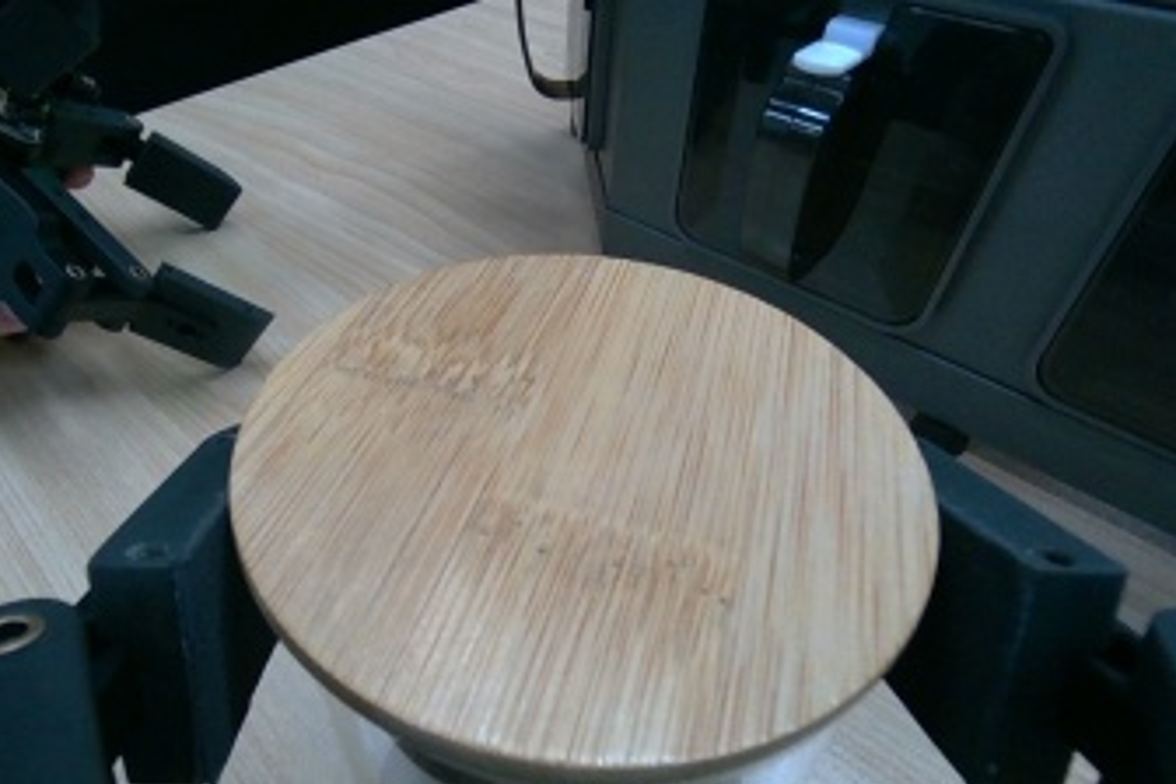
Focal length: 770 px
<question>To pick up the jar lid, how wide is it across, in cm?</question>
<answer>6.4</answer>
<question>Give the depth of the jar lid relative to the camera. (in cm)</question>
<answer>6.9</answer>
